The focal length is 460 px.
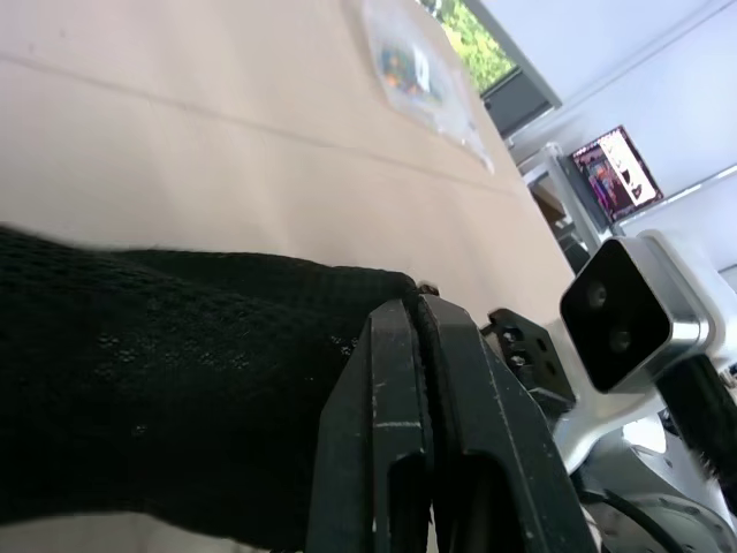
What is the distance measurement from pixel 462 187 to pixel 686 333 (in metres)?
0.38

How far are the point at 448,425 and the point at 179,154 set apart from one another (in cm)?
19.2

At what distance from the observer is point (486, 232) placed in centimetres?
47.0

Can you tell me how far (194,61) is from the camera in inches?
9.55

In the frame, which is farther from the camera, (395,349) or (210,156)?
(210,156)

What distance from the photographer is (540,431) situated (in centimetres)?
6.2

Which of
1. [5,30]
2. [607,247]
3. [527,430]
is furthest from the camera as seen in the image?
[5,30]

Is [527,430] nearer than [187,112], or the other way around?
[527,430]

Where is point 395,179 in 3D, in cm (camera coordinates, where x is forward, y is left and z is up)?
(36.3, -2.1, 8.0)

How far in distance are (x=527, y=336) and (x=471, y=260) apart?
260 mm

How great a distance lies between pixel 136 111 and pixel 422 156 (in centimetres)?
27.7

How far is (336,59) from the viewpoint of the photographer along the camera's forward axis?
37.9cm

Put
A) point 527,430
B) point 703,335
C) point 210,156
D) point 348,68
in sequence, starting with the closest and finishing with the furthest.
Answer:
point 527,430 → point 703,335 → point 210,156 → point 348,68

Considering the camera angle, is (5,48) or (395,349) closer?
(395,349)

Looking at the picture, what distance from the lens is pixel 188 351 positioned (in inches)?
3.83

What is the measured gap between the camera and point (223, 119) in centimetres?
24.1

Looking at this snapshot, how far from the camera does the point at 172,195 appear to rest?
0.634ft

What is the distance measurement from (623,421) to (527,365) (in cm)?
3.3

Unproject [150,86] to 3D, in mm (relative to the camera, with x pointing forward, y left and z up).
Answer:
(212, 103, 91)

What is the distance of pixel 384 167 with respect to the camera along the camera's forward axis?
356 mm

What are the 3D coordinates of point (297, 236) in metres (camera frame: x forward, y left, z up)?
(0.243, 0.038, 0.023)

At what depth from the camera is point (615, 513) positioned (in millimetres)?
192

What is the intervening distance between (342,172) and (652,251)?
0.21m
